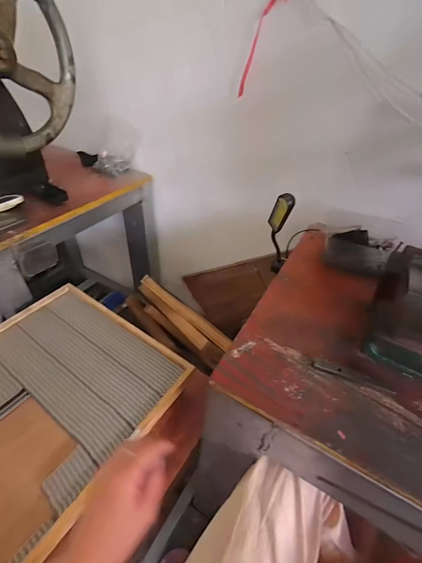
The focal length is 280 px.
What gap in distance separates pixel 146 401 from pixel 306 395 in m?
0.283

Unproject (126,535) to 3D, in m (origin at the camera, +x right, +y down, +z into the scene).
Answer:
(-0.078, 0.234, 0.263)

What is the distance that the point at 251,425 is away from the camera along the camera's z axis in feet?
1.255

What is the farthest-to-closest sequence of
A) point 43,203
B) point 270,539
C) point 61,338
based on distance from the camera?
point 43,203, point 61,338, point 270,539

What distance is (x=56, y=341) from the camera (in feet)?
1.946

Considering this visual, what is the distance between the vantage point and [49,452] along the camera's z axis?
455 mm

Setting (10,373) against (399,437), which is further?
(10,373)

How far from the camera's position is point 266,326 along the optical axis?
460mm

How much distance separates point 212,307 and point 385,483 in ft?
2.444

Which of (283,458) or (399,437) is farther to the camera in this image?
(283,458)

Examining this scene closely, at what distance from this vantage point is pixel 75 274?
1.464 meters

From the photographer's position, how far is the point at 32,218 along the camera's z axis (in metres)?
0.645

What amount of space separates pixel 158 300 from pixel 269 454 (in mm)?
490

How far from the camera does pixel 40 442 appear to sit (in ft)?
1.520

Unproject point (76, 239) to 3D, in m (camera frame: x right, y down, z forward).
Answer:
(-0.637, -0.201, 1.351)

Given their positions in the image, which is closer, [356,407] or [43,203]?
[356,407]

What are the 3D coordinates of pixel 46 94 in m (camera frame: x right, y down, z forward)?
(-0.389, -0.442, 0.672)

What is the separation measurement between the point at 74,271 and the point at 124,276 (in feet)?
0.869

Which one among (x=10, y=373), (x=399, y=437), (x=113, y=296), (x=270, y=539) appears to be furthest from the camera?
(x=113, y=296)

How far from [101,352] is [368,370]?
1.570ft

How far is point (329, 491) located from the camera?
1.226 ft

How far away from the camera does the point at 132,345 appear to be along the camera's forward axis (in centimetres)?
59.2

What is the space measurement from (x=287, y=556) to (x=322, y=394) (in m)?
0.210
